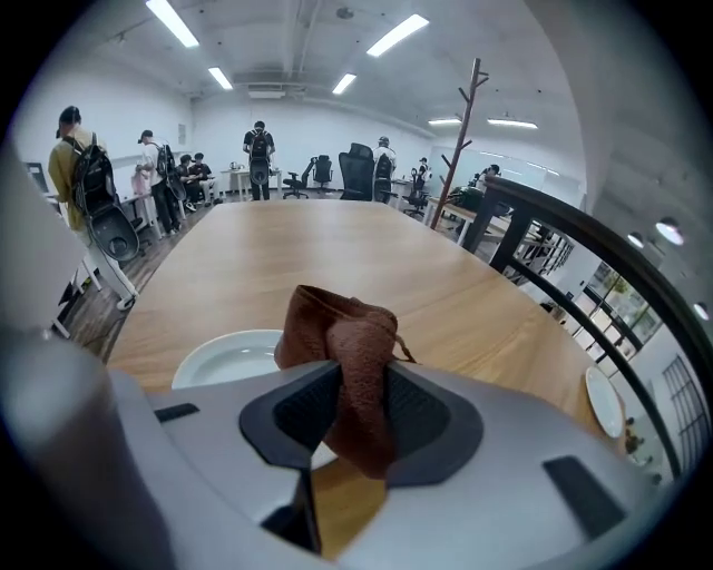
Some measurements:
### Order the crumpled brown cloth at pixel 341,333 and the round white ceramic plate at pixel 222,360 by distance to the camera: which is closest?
The crumpled brown cloth.

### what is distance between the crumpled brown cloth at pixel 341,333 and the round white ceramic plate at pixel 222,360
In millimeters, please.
132 mm.

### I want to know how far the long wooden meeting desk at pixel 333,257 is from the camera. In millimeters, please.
327 mm.

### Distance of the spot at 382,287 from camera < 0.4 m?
Yes.

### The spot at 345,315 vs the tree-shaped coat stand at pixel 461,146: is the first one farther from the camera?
No.

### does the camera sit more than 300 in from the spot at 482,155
No.

